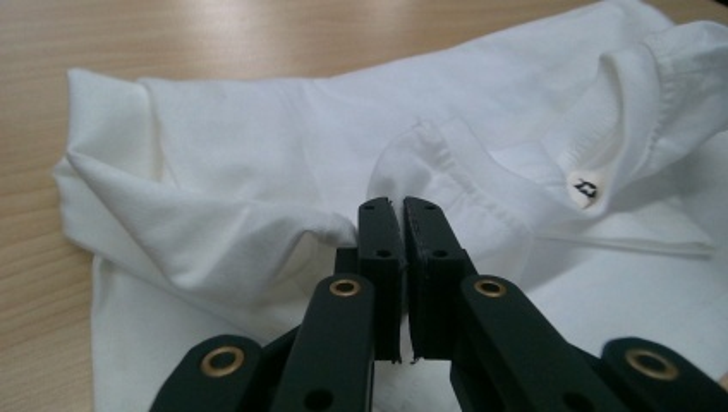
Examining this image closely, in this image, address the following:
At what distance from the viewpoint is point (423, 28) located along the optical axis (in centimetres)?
29.0

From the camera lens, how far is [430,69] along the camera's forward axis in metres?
0.247

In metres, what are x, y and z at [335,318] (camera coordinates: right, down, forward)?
(-0.004, 0.019, 0.063)

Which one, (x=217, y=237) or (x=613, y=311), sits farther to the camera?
(x=613, y=311)

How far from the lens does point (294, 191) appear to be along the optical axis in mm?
167

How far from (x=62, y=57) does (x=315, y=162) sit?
180 mm

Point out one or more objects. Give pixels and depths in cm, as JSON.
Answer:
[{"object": "collar label", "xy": [586, 187], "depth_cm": 16.8}]

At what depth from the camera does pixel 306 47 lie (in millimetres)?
257

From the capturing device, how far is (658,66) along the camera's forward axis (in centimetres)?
16.2

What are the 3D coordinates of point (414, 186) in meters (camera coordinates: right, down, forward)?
(0.016, -0.006, 0.115)

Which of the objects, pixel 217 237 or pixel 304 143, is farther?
pixel 304 143

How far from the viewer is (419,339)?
0.078m

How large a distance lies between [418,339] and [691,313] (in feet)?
0.437

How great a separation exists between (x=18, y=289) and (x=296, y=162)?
0.379ft

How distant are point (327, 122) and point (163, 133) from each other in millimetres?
80

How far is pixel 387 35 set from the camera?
0.279m

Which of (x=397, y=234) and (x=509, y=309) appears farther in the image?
(x=397, y=234)

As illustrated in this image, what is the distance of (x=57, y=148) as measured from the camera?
0.590 feet
